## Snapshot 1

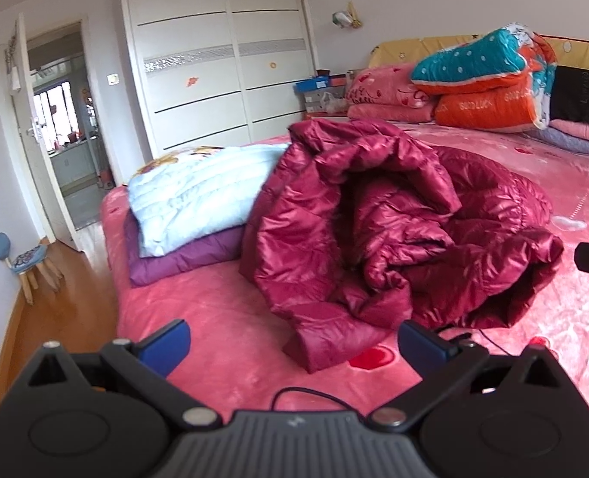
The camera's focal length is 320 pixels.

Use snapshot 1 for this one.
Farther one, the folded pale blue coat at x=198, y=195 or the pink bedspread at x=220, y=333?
The folded pale blue coat.
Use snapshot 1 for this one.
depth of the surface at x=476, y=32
About 4.3 ft.
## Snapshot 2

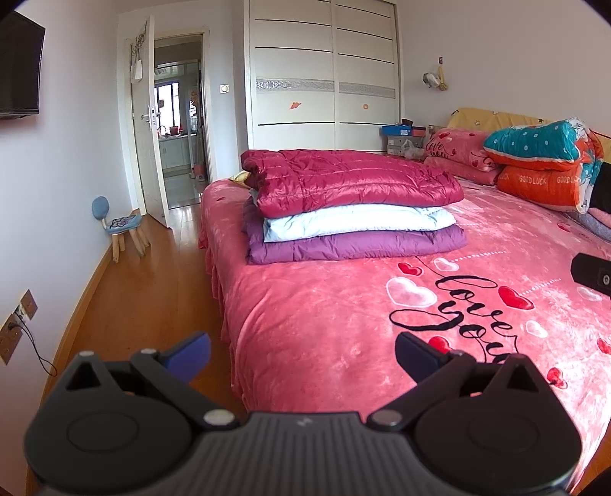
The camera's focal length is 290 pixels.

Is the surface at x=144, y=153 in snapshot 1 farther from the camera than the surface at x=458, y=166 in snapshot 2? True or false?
True.
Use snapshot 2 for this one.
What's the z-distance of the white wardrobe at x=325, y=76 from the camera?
About 6.4 ft.
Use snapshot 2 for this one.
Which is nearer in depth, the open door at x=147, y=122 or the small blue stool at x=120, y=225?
The small blue stool.
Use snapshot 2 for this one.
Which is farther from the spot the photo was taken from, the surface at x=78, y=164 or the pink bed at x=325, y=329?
The surface at x=78, y=164.
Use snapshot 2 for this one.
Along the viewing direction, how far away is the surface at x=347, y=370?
About 0.9 ft.
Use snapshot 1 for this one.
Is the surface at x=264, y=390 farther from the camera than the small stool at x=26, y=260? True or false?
False.
